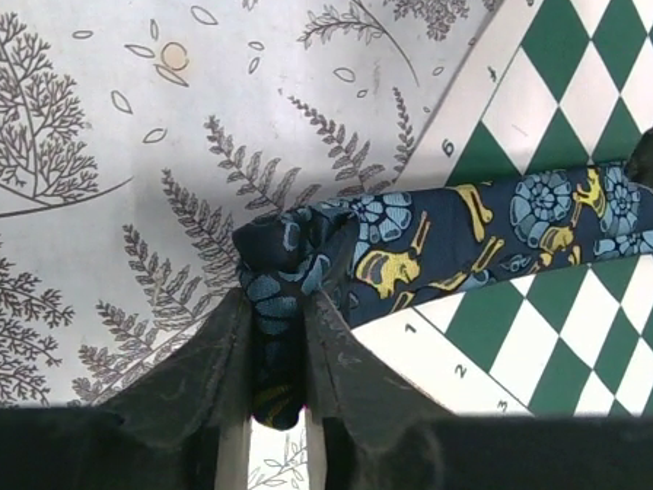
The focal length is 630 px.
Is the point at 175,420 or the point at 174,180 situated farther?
the point at 174,180

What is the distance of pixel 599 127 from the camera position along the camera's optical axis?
29.6 centimetres

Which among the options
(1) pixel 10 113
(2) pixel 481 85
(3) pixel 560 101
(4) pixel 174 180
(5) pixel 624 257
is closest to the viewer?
(1) pixel 10 113

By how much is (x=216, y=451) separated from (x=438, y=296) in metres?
0.16

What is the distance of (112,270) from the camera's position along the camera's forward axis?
0.16 meters

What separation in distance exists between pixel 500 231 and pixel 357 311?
7.2 cm

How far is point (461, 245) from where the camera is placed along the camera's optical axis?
0.722 ft

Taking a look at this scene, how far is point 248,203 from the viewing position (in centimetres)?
18.2

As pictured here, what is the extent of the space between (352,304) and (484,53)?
4.46 inches

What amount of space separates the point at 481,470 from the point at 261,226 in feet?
0.36

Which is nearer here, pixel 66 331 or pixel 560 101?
pixel 66 331

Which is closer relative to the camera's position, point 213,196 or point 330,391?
point 330,391

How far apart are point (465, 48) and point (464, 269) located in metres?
0.08

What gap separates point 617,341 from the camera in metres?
0.34

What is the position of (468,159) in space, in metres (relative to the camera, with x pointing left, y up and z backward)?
(-0.053, 0.032, -0.240)

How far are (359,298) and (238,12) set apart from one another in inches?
3.59

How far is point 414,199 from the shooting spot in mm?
205

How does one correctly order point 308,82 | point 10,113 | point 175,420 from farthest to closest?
point 308,82
point 10,113
point 175,420

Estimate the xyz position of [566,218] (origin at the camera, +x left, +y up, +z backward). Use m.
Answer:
(-0.099, 0.011, -0.266)

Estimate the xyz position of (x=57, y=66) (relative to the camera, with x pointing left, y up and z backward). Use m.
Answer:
(0.064, 0.042, -0.143)

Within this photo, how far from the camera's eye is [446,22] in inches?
8.79

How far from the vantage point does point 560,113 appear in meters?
0.27

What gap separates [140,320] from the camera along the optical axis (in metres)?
0.17
